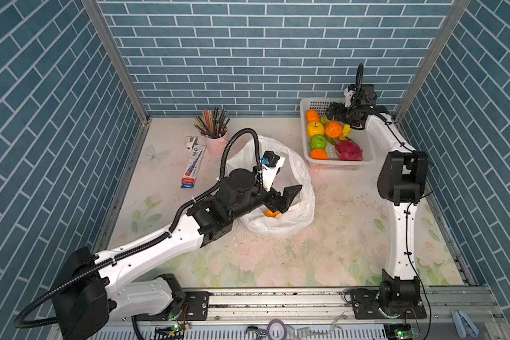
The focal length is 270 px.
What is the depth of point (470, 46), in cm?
84.8
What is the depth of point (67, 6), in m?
0.78
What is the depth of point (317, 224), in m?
0.91
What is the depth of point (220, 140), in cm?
100.7
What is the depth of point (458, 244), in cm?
90.8
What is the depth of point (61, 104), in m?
0.75
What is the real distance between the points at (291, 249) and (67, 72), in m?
0.86
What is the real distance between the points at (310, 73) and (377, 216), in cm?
59.9
